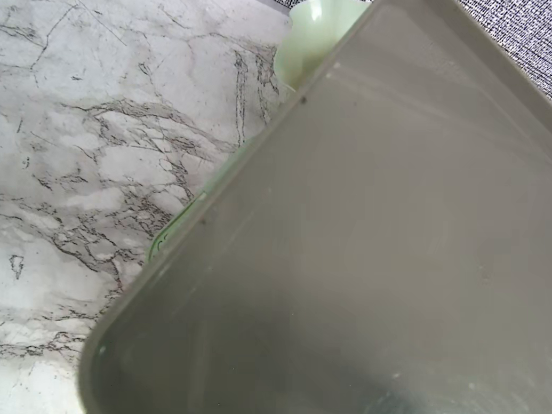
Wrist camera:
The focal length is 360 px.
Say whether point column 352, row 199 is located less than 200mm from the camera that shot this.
yes

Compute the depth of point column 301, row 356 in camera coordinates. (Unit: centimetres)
8.8cm

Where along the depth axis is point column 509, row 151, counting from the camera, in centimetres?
14.9cm

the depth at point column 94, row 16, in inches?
13.5in

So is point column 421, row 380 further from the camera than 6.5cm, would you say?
yes

